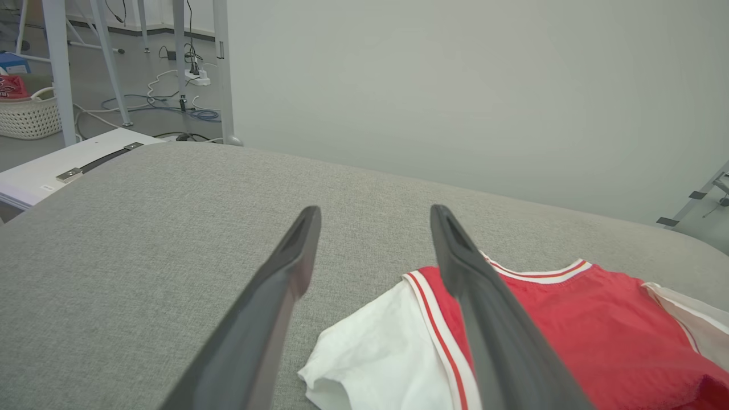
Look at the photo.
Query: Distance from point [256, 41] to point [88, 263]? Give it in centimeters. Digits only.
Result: 50.1
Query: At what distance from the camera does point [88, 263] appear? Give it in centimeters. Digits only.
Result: 22.0
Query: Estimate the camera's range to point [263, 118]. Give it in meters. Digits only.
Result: 0.653
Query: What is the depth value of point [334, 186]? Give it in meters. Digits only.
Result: 0.375
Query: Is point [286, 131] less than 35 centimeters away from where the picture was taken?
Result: No.
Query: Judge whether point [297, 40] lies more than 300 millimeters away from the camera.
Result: Yes.
